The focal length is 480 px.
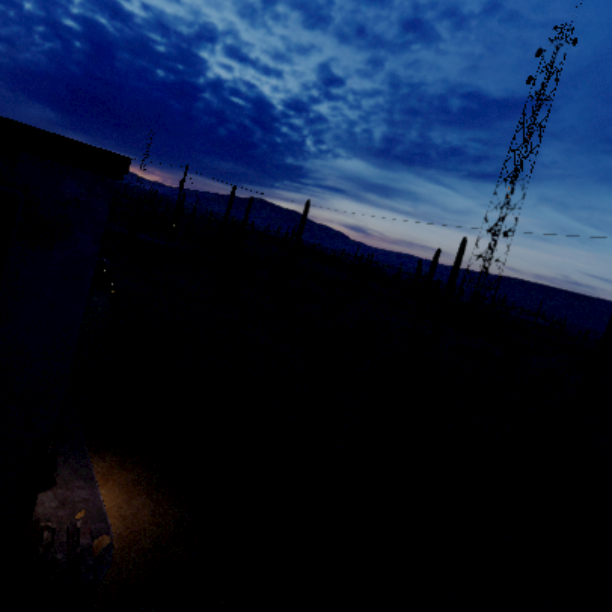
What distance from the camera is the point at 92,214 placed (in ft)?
15.5

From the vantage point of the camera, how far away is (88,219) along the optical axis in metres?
4.71

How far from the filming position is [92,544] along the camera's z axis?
631cm

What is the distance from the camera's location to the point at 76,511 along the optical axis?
6.79 metres

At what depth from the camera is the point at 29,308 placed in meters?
4.59

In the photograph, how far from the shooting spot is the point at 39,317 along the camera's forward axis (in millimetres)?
4672

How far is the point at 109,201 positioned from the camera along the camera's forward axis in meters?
4.79
